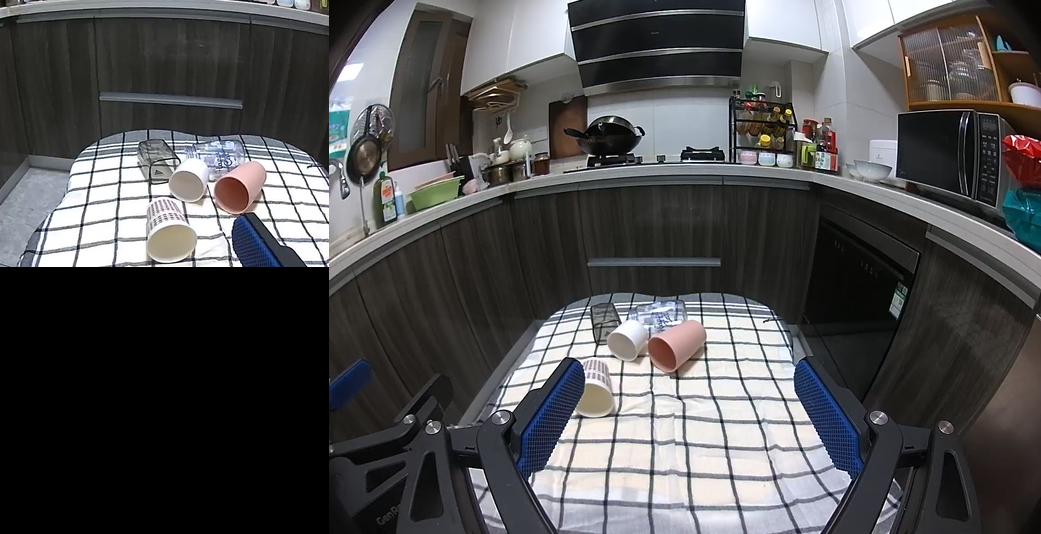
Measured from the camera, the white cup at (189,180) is 20.4 inches away.
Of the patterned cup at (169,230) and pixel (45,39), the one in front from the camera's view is the patterned cup at (169,230).
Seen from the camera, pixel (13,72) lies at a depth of 44.1 inches.
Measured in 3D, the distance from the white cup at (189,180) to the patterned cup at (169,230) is 5.8 inches.
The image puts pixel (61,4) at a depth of 38.8 inches.
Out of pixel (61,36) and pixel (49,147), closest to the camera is pixel (61,36).
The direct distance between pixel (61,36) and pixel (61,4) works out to 5.4 inches.
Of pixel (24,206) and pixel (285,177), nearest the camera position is pixel (285,177).
